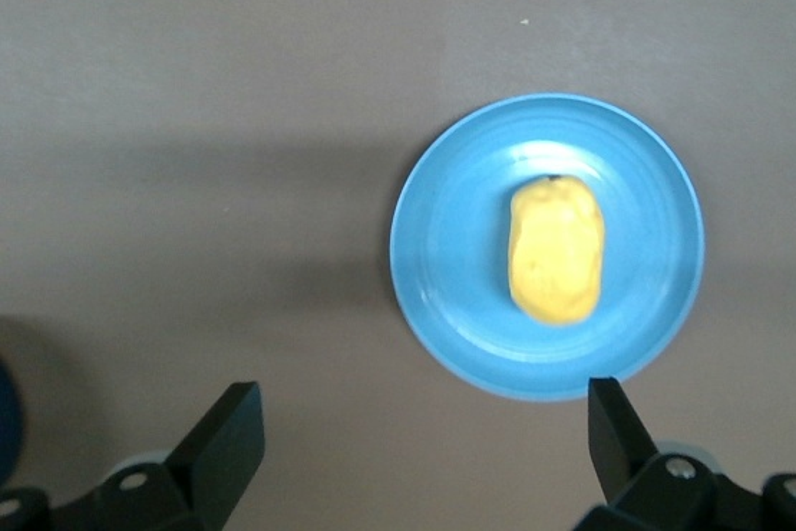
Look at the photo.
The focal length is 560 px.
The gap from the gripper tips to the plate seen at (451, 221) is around 7.9 in.
